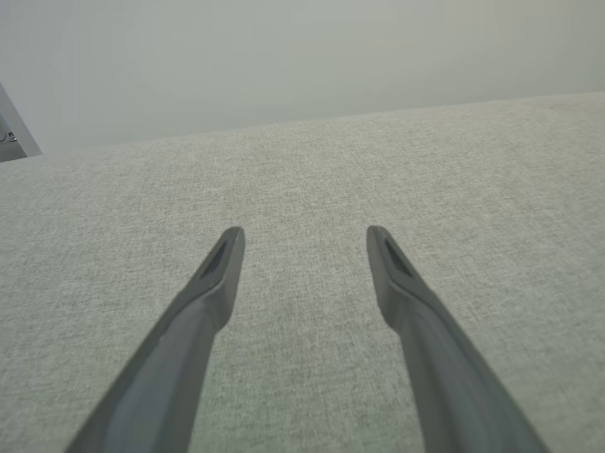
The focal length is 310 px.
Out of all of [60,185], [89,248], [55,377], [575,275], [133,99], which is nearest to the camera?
[55,377]

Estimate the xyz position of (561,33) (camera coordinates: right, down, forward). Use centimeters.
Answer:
(45.1, -33.5, 51.1)

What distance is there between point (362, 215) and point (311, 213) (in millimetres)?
28

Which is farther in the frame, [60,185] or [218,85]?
[218,85]

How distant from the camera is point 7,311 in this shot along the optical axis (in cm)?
13.2

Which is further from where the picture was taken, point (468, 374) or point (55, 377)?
point (55, 377)

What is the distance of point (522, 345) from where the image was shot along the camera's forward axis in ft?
0.376

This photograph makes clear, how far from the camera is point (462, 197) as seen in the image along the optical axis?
0.179 metres

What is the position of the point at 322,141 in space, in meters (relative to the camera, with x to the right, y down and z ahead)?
(0.016, -0.069, 0.248)

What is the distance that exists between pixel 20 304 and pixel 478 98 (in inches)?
27.11

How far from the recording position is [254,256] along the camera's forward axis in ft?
0.496

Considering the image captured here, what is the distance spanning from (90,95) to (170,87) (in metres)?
0.127

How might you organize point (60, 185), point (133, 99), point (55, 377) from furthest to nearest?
point (133, 99) > point (60, 185) > point (55, 377)

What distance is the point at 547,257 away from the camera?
144mm

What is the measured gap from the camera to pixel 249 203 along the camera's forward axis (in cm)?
18.2

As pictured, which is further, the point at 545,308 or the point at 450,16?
the point at 450,16

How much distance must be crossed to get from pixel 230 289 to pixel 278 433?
0.168 ft

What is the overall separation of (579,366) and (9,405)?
20.5cm

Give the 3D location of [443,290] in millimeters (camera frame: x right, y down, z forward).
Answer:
(60, 27, 133)

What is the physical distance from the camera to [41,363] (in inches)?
4.51

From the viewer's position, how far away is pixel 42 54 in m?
0.409

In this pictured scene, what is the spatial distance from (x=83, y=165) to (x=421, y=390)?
0.931 feet

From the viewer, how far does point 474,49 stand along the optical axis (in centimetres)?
50.6
